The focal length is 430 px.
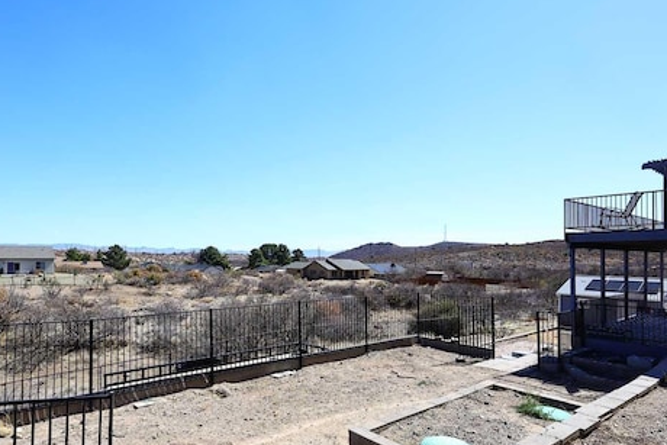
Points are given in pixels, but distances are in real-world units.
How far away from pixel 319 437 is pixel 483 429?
2.32 meters

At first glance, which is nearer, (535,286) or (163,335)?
(163,335)

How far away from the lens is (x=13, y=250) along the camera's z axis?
51919mm

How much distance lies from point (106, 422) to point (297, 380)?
159 inches

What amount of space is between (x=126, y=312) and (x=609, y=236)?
56.0ft

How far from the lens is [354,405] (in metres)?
7.92

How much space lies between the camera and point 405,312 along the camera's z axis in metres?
19.8

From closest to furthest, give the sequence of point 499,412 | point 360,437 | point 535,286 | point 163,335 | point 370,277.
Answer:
point 360,437
point 499,412
point 163,335
point 535,286
point 370,277

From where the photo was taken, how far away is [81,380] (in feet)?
29.4

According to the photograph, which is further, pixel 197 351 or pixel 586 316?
pixel 586 316

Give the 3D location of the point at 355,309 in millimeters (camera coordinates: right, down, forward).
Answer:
(871, 3714, 18097)

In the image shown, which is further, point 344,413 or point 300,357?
point 300,357

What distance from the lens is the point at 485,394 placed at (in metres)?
7.73

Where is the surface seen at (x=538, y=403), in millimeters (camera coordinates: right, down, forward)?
(3318, 2995, 7268)

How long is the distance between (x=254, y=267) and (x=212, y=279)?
2431 cm

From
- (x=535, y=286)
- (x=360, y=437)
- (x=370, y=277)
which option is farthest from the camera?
(x=370, y=277)

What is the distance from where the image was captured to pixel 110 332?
12.2m

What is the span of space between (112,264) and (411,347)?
2085 inches

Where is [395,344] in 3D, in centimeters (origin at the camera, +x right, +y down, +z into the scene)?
(176, 363, 1274)

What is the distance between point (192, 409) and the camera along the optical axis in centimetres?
750

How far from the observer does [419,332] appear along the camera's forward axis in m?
15.3

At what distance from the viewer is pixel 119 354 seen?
37.1ft

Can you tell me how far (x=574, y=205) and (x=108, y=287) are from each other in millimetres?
29513
